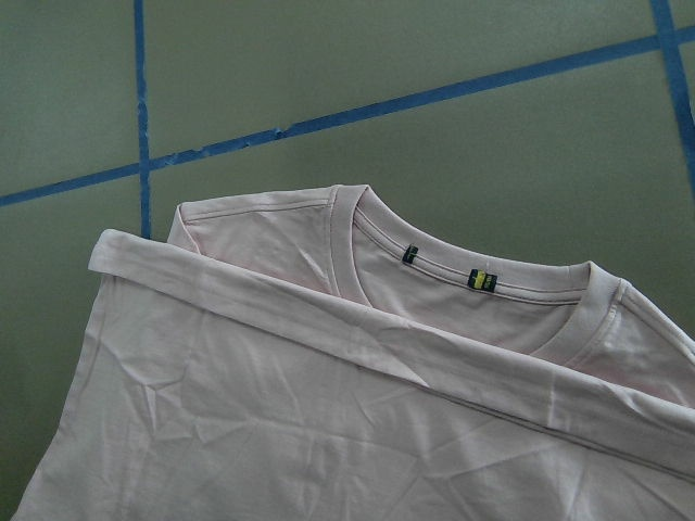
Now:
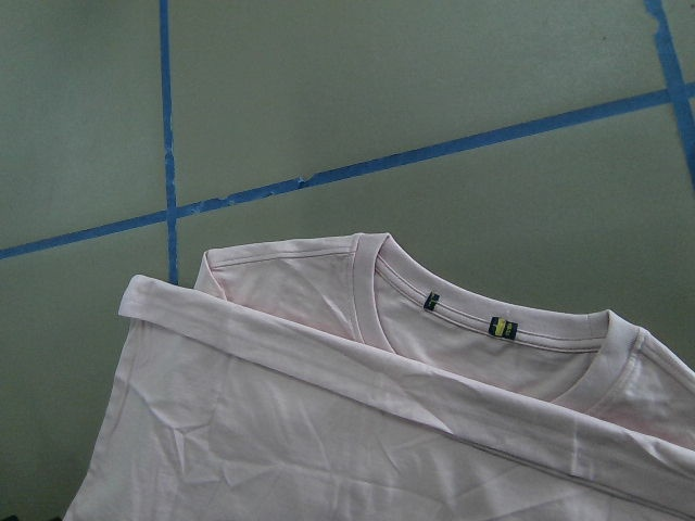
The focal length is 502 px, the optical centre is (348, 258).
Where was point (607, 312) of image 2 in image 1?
[588, 263]
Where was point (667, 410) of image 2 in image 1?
[646, 362]
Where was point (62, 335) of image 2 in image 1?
[31, 292]
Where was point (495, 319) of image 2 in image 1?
[475, 272]
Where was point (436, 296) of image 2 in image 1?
[415, 249]
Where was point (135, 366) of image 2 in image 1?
[106, 322]
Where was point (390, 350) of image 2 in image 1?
[367, 303]
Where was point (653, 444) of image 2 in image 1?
[631, 396]
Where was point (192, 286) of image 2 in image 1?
[165, 240]
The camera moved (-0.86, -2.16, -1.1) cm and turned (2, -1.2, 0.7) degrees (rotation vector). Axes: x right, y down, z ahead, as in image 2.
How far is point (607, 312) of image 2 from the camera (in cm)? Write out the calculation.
Same point in image 1: (588, 263)
Lens distortion: small
Without the rotation = (588, 263) rotated by (-2, 1.2, -0.7) degrees = (601, 278)
Parallax in y = 278 - 312 = -34 px
Pixels from centre = 278 - 258 = 20 px
Depth = (focal length * move down - pixels from centre * move ahead) / parallax = (502 * (-2.16) - 20 * (-1.1)) / (-34) = (-1084.32 - (-22)) / (-34) = -1062.32 / (-34) = 31.2 cm
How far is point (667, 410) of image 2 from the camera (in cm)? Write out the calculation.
Same point in image 1: (646, 362)
Lens distortion: small
Without the rotation = (646, 362) rotated by (-2, 1.2, -0.7) degrees = (664, 378)
Parallax in y = 378 - 410 = -32 px
Pixels from centre = 378 - 258 = 120 px
Depth = (focal length * move down - pixels from centre * move ahead) / parallax = (502 * (-2.16) - 120 * (-1.1)) / (-32) = (-1084.32 - (-132)) / (-32) = -952.32 / (-32) = 29.8 cm
